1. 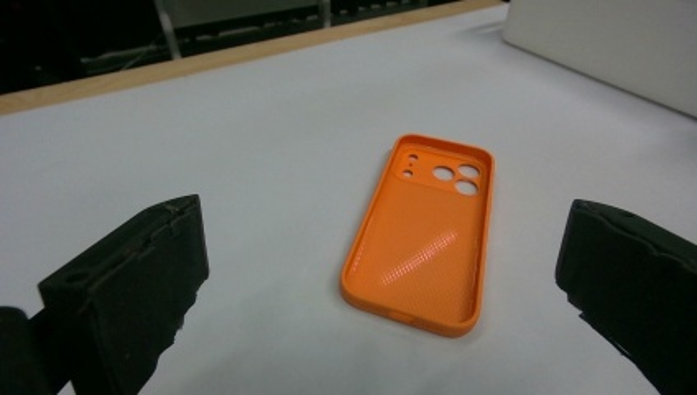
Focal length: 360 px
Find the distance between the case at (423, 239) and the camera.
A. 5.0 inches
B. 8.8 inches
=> B
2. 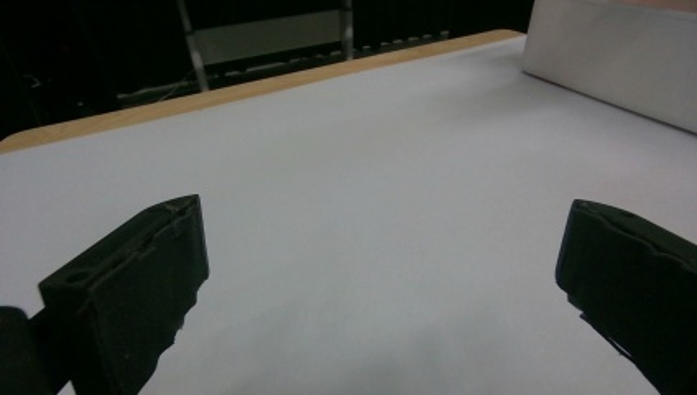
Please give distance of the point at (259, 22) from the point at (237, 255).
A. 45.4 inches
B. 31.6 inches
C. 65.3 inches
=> C
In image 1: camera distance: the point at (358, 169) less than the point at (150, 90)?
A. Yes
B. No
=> A
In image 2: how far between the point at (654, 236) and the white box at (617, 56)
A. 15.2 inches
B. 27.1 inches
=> A
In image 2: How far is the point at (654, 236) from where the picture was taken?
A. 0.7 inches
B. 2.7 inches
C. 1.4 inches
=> B
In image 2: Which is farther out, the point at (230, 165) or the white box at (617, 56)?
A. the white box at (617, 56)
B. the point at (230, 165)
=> A
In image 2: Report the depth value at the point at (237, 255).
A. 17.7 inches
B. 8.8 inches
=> B
